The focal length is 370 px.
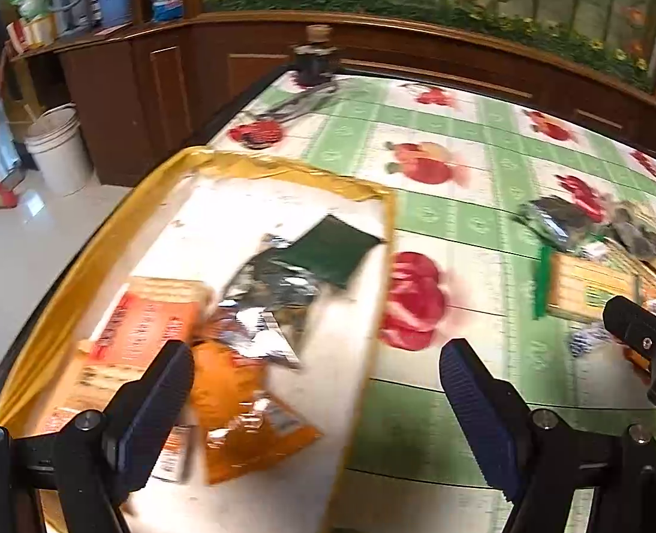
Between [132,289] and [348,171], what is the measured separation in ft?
0.760

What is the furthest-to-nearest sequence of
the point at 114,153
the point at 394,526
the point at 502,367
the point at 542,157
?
the point at 114,153 > the point at 542,157 > the point at 502,367 > the point at 394,526

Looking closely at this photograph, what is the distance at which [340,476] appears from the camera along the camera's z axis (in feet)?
0.579

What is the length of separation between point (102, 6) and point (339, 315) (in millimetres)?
1562

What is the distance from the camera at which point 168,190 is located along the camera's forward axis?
278 millimetres

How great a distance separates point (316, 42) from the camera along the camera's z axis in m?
0.476

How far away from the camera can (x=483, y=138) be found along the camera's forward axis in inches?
16.74

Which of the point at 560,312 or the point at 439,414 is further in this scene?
the point at 560,312

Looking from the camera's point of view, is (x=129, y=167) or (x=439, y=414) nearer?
(x=439, y=414)

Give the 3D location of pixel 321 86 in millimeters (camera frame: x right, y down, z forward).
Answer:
(-8, -245, 463)

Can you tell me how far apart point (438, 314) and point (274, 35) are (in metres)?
1.177

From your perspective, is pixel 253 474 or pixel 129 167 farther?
pixel 129 167

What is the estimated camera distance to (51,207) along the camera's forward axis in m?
1.423

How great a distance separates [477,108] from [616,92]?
97.7cm

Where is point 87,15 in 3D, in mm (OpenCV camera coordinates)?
(-976, -1006, 1002)

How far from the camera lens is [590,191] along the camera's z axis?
0.367 metres

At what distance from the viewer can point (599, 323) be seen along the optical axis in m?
0.225

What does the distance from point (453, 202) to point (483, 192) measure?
0.146ft

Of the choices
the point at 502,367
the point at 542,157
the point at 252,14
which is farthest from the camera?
the point at 252,14

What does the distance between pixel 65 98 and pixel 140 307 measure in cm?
196.1

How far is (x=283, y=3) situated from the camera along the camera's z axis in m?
1.011

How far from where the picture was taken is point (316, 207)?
30.7 cm

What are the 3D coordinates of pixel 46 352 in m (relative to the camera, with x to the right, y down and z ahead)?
(-0.171, 0.056, 0.174)
